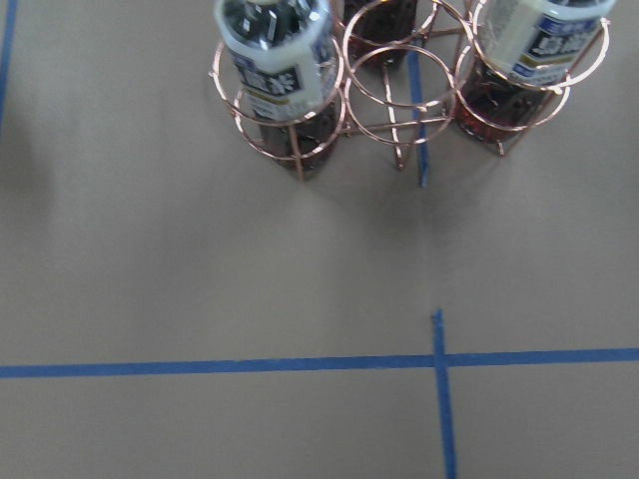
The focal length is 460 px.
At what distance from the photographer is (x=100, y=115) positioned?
43.8 centimetres

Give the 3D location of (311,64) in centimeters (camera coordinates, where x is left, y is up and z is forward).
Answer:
(0.5, 10.1, 26.3)

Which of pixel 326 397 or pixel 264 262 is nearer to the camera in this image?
pixel 326 397

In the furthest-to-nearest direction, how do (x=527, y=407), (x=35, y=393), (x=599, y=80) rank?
1. (x=599, y=80)
2. (x=35, y=393)
3. (x=527, y=407)

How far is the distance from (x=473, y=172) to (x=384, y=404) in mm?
210

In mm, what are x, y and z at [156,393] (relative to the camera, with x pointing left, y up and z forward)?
(134, -124, 380)

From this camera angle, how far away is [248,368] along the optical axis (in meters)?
0.380

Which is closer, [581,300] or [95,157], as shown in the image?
[581,300]

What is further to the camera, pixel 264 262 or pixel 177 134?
pixel 177 134

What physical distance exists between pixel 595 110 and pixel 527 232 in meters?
0.130

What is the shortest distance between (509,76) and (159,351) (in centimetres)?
33.8

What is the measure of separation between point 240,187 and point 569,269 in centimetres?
28.7

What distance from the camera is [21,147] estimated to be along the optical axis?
0.437 metres

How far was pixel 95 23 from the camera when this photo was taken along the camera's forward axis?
1.514 feet

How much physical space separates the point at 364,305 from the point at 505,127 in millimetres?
178

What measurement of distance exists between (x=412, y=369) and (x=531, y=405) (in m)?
0.094

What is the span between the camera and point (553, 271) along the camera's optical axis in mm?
380

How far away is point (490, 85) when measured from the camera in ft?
1.077

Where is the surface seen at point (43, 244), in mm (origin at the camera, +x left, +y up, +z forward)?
(247, -2, 415)

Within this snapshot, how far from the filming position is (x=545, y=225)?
0.389 m

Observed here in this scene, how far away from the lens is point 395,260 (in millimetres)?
391

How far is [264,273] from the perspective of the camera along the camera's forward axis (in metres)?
0.396

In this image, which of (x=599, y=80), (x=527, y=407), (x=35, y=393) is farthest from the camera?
(x=599, y=80)
